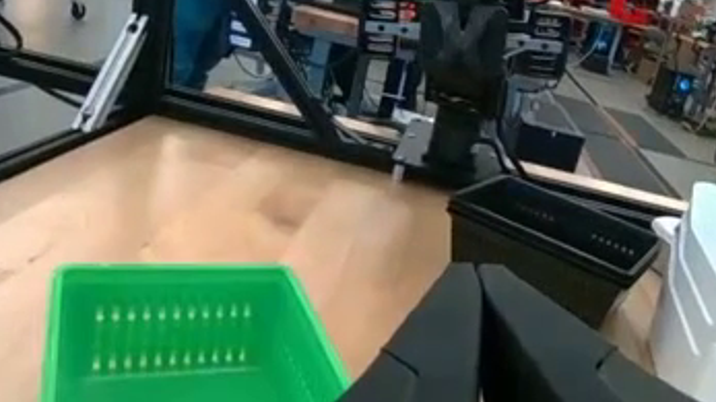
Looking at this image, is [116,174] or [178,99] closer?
[116,174]

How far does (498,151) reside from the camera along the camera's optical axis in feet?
2.662

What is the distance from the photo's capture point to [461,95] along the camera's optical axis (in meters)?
0.747

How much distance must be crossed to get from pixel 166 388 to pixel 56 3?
774mm

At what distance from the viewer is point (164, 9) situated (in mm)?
832

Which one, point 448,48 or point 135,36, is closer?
point 448,48

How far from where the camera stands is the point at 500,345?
3.56 inches

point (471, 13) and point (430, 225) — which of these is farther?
point (430, 225)

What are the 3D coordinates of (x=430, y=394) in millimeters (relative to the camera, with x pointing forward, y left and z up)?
(65, -7, -19)

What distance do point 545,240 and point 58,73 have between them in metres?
0.705

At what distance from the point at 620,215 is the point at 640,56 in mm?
4407

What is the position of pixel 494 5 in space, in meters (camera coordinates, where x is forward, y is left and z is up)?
(0.553, -0.115, 0.165)

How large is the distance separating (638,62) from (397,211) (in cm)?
457.9

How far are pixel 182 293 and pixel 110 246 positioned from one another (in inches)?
7.92

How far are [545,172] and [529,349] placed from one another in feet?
2.841

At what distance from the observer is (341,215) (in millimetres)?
665

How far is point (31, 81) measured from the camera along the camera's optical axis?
0.934m

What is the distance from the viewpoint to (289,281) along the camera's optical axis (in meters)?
0.355

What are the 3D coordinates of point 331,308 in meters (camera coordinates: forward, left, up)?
(0.490, 0.018, -0.077)

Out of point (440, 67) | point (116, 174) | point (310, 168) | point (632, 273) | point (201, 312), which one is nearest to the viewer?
point (201, 312)

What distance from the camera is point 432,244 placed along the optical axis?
0.634 metres

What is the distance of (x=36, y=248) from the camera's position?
511 mm

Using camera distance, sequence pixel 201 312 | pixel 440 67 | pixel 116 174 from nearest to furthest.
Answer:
pixel 201 312
pixel 440 67
pixel 116 174
